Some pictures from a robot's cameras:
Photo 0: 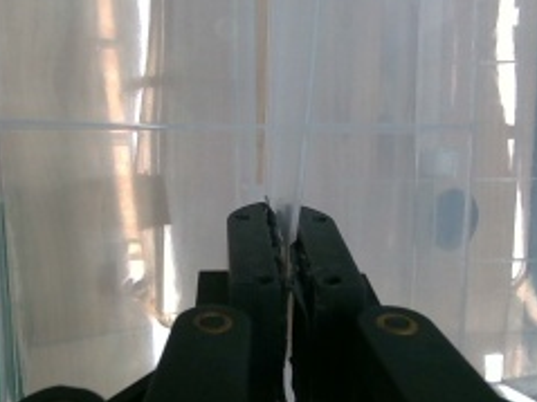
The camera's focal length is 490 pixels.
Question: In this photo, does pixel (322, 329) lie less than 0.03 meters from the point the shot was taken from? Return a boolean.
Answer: false

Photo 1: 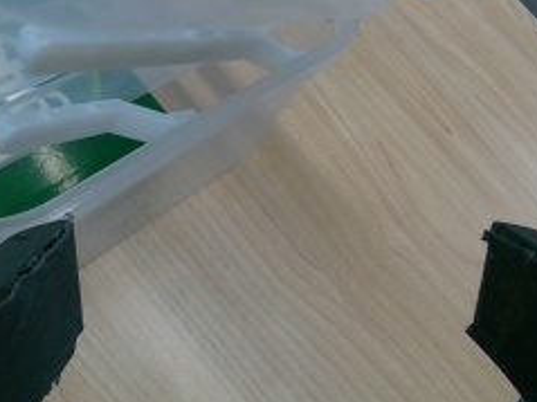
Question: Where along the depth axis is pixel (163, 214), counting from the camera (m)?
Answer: The depth is 0.24 meters.

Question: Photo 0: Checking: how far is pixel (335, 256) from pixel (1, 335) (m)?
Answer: Around 0.16 meters, point to point.

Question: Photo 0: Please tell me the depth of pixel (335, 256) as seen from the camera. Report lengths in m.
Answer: 0.09 meters.

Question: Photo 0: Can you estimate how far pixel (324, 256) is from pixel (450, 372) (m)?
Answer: Approximately 0.03 meters.

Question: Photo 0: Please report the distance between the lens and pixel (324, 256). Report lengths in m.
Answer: I'd estimate 0.09 meters.

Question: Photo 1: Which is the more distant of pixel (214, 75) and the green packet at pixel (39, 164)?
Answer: Pixel (214, 75) is further.

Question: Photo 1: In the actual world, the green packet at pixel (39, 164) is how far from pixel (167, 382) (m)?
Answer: That's roughly 0.12 meters.

